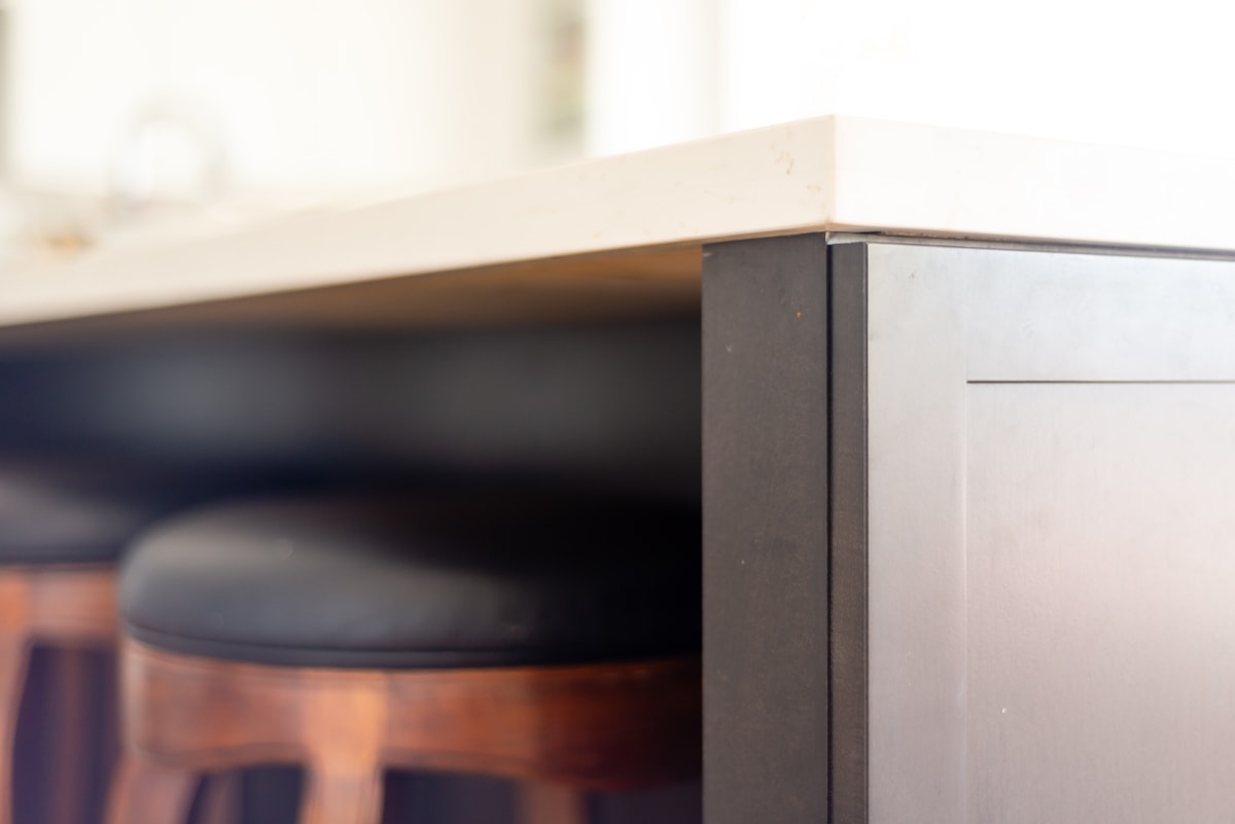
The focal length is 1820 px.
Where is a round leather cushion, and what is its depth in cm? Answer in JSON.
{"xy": [418, 580], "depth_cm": 116.3}
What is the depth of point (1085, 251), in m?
0.91
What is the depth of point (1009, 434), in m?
0.89
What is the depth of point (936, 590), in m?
0.86
